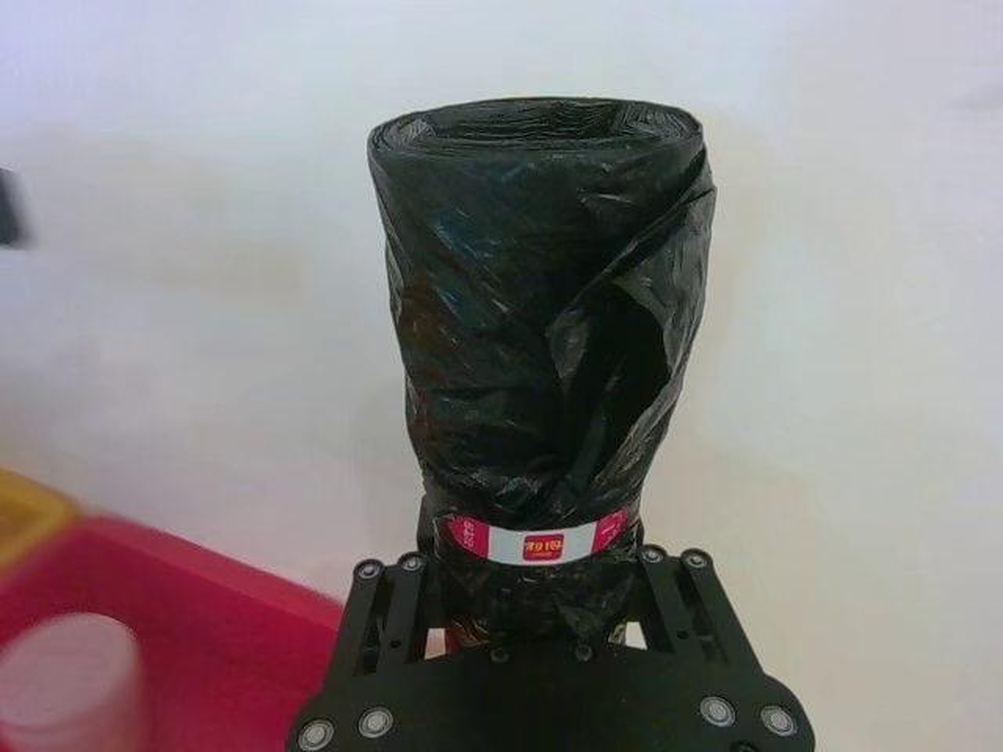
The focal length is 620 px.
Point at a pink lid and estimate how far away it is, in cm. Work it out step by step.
Location: (71, 666)
Opposite edges: (68, 614), (68, 723)
Apparent size = 723 - 614 = 109 px
Physical size ≈ 4.5 cm
Distance = focal length * physical size / apparent size = 620 * 4.5 / 109 = 25.6 cm
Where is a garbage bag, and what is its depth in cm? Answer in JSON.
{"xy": [549, 220], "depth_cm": 7.6}
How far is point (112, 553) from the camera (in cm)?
32.7
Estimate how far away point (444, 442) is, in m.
0.104
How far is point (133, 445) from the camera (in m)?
0.315
